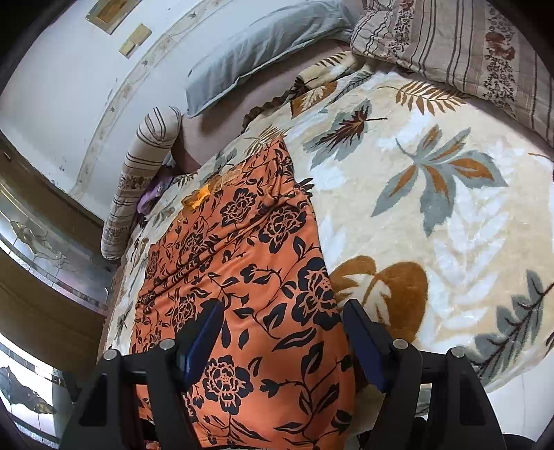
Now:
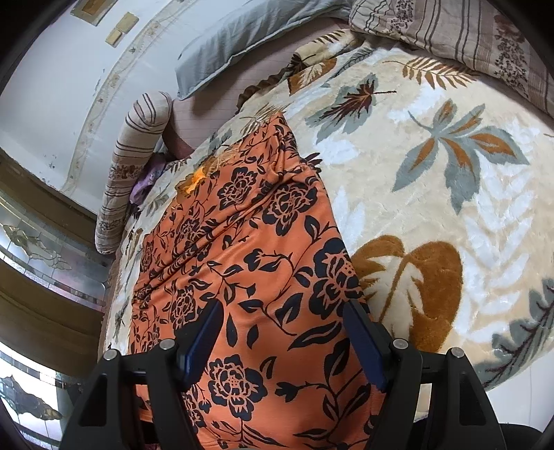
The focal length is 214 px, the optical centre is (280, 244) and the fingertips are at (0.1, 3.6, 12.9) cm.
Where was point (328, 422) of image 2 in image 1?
[303, 416]
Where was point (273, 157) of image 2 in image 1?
[270, 181]
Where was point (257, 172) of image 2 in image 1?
[256, 194]
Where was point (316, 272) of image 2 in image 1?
[299, 286]
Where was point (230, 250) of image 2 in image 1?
[229, 264]
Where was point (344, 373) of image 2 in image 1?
[317, 372]
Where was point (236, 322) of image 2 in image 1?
[230, 327]
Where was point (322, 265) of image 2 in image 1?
[305, 280]
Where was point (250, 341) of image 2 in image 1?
[241, 343]
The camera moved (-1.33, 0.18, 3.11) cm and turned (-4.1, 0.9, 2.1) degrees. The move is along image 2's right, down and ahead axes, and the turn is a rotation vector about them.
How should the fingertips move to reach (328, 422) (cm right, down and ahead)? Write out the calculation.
In image 1: (303, 416)
Lens distortion: too large to triangulate
Depth: about 11.4 cm
Right of the camera: about 3.6 cm
Down from the camera: about 13.2 cm
Offset = (right, down, depth) - fingertips = (3.6, 13.2, 11.4) - (0.1, 3.6, 12.9) = (3.5, 9.6, -1.5) cm
Would closing now pinch that exact spot? no
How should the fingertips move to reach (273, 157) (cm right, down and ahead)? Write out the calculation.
In image 1: (270, 181)
Lens distortion: small
With the camera's turn undone = (270, 181) rotated by (4.1, -0.9, -2.1) degrees = (264, 164)
Disparity in x = 264 - 273 = -9 px, too small to triangulate
Depth: about 27.6 cm
Right of the camera: about -1.1 cm
Down from the camera: about -12.0 cm
Offset = (right, down, depth) - fingertips = (-1.1, -12.0, 27.6) - (0.1, 3.6, 12.9) = (-1.2, -15.6, 14.7) cm
Would closing now pinch that exact spot? no
